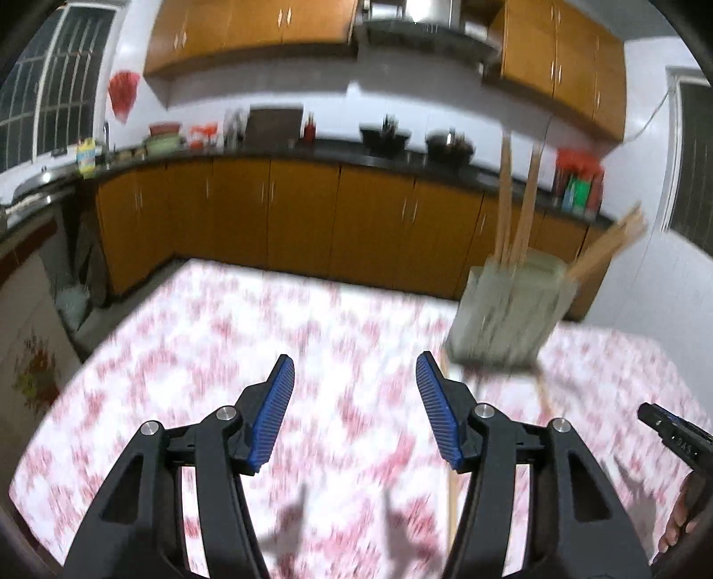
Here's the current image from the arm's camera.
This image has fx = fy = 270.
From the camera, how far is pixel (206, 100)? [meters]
1.556 m
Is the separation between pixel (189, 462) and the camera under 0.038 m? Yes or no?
no
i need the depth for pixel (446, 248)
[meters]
1.432 m
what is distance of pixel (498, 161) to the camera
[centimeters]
162.5 cm
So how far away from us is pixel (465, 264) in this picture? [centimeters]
146.6 cm
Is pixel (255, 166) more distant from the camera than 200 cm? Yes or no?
no
